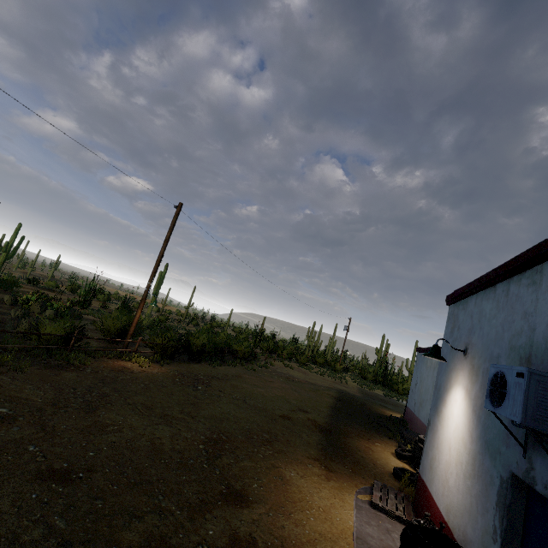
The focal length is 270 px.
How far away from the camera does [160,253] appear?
42.2 feet

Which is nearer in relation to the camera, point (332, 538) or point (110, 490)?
point (110, 490)

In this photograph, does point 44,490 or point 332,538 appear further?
point 332,538

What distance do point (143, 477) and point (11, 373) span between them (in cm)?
565

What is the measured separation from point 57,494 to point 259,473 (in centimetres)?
358

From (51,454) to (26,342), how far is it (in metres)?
8.87

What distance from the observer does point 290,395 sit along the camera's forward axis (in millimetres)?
13656

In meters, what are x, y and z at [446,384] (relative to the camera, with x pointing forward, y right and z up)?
(5.96, 3.76, -2.41)

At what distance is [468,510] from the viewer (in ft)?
12.9

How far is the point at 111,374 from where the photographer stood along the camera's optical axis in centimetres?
948

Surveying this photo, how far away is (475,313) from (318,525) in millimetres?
4810

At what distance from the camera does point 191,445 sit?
602 cm

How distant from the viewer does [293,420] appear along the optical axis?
981 cm

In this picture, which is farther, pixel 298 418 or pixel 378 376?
pixel 378 376

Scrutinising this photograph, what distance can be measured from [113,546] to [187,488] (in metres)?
1.48

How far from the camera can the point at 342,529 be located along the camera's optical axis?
15.8 ft

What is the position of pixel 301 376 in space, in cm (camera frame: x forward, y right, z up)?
(2344, 238, -875)

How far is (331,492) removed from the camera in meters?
5.87

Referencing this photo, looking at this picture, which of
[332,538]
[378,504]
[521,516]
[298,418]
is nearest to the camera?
[521,516]

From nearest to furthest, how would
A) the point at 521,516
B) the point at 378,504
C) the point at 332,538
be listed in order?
the point at 521,516, the point at 332,538, the point at 378,504

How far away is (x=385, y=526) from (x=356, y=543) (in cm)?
112

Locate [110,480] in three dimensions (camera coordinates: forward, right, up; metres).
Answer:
(4.30, -2.57, -3.24)

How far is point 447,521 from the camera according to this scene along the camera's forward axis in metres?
4.48
